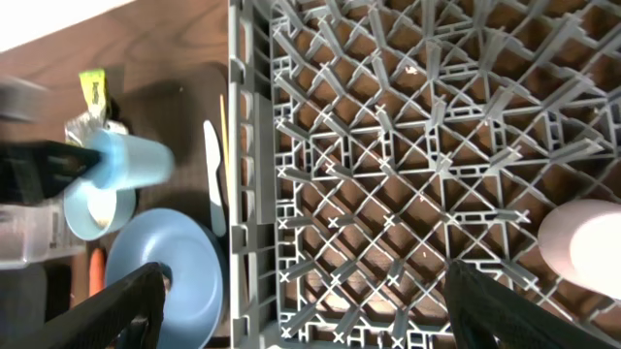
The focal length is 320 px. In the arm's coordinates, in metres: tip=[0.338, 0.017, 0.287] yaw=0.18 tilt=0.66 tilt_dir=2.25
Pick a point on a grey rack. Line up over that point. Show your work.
Grey rack: at (544, 140)
Where the gripper would land: (394, 235)
Gap right in the image ≈ 0.151 m
Gap up in the image ≈ 0.100 m
Image right, in the arm's axes = (cos(yaw), sin(yaw)) = (cos(0.18), sin(0.18)) = (0.984, 0.179)
Image up, in the arm's axes = (-sin(yaw), cos(yaw)) = (-0.179, 0.984)
Move = gap right · image right + gap up · image up = 0.151 · (0.984, 0.179) + 0.100 · (-0.179, 0.984) = (0.131, 0.125) m
Goal = tip + move = (0.338, 0.017) + (0.131, 0.125) = (0.469, 0.142) m
Distance to move = √(0.131² + 0.125²) = 0.181 m
Already lined up (within 0.02 m)? 0.181 ≥ 0.02, so no
